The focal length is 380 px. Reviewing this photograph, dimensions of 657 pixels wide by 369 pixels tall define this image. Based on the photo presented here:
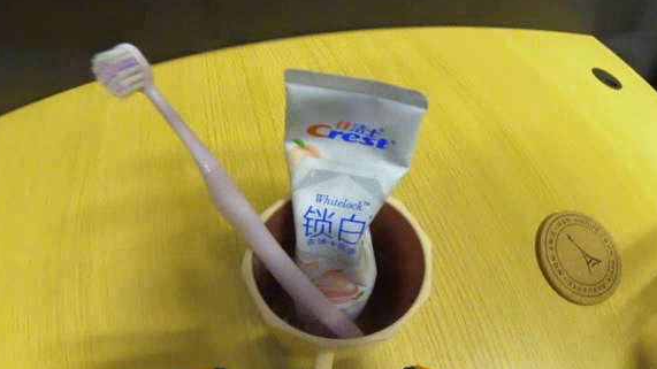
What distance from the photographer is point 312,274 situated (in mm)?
150

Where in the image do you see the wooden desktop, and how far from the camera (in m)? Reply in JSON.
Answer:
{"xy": [88, 250], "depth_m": 0.232}

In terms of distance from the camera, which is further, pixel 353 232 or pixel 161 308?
pixel 161 308

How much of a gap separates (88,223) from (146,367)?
137 millimetres

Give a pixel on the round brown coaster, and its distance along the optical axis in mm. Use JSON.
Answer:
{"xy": [579, 258], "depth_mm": 249}

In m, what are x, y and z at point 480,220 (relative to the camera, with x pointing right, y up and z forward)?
(0.119, -0.030, 0.270)

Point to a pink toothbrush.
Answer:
[209, 175]

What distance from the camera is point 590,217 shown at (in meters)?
0.275

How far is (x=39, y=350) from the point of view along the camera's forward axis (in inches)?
6.99

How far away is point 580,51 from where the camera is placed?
0.473 m

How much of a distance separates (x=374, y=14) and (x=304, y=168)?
336mm

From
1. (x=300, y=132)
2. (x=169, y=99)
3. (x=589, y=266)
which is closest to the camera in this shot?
(x=300, y=132)

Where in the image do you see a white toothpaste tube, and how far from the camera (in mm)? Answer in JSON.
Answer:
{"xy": [348, 175], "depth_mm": 128}

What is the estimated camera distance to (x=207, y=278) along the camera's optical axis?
229 millimetres

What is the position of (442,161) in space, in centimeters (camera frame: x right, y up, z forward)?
(9.7, 2.3, 30.3)

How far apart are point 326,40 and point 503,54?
23.3 cm

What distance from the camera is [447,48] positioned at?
1.364ft

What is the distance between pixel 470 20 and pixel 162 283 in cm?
49.4

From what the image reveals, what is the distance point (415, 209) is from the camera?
0.893 feet

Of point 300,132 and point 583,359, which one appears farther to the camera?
point 583,359

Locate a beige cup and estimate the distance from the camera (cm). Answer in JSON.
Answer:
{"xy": [273, 323], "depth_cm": 12.4}

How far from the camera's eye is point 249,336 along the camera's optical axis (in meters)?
0.207
